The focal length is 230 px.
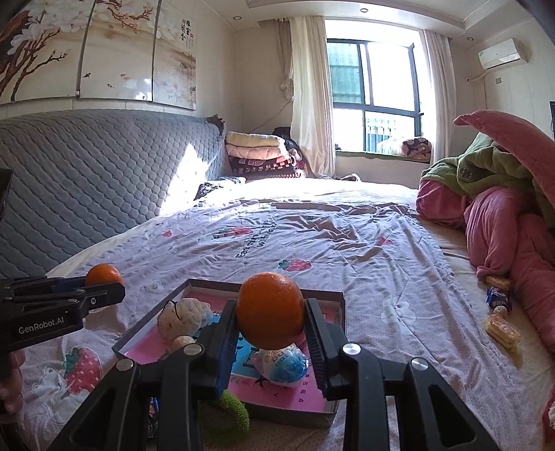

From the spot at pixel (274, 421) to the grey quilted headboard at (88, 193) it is 0.93 m.
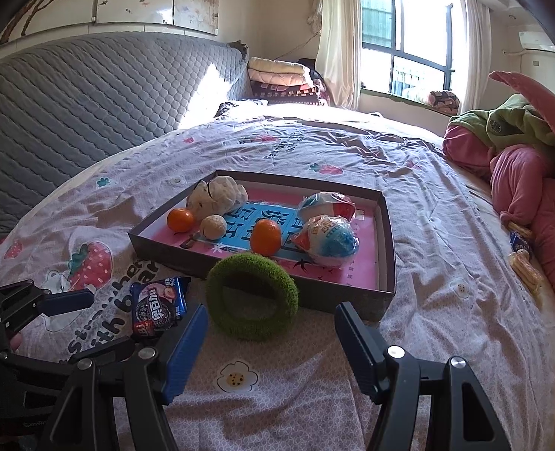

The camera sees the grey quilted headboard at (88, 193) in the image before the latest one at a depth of 0.66 m.
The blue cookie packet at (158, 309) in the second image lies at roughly 0.18 m from the camera.
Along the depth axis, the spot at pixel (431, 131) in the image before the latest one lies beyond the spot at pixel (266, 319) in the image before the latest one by 2.26 m.
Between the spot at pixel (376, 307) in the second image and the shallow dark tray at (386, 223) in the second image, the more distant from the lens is the shallow dark tray at (386, 223) in the second image.
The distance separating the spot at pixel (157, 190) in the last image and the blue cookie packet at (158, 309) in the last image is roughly 0.29 m.
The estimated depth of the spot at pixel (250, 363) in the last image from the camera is 0.16 m.
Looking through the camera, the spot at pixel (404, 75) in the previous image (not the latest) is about 2.66 m away.
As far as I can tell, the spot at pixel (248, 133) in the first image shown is 2.74 m from the camera.
